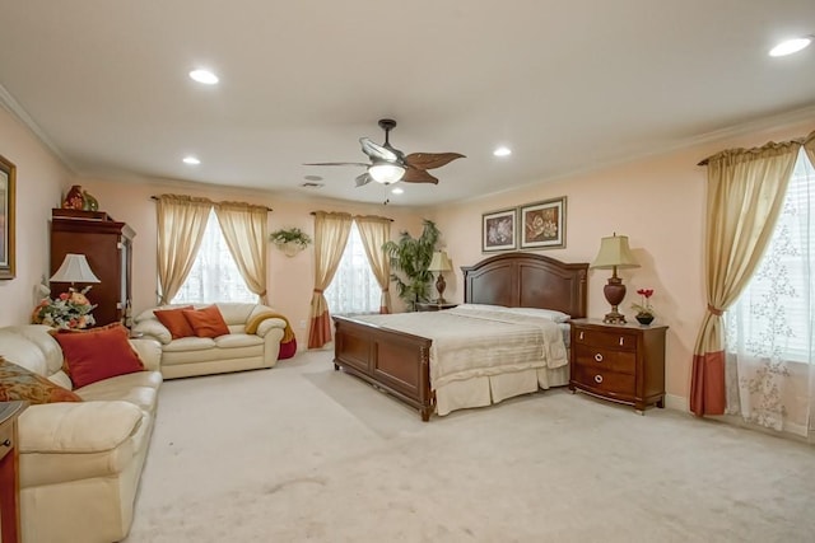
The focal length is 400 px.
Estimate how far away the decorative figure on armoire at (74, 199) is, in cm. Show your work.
Edge pixels: (74, 184), (74, 209)
Actual size ≈ 26.8 cm
Size in the image = 209 − 184 = 25 px
Depth = focal length × actual size / size in the image = 400 × 26.8 / 25 = 428.8 cm
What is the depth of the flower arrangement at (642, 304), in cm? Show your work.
Edge pixels: (643, 288), (643, 315)
Actual size ≈ 27.9 cm
Size in the image = 315 − 288 = 27 px
Depth = focal length × actual size / size in the image = 400 × 27.9 / 27 = 413.3 cm
